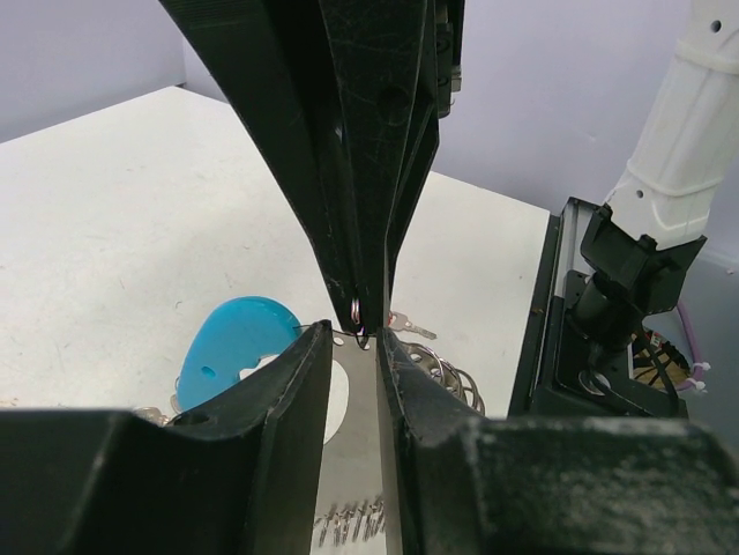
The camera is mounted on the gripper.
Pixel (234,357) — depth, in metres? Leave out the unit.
0.181
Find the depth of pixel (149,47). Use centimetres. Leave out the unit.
77.0
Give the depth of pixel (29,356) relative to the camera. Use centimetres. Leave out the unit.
36.3
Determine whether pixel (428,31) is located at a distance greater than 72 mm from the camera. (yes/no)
yes
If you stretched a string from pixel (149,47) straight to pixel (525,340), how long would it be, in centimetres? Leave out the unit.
77.0
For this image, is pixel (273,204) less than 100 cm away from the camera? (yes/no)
yes
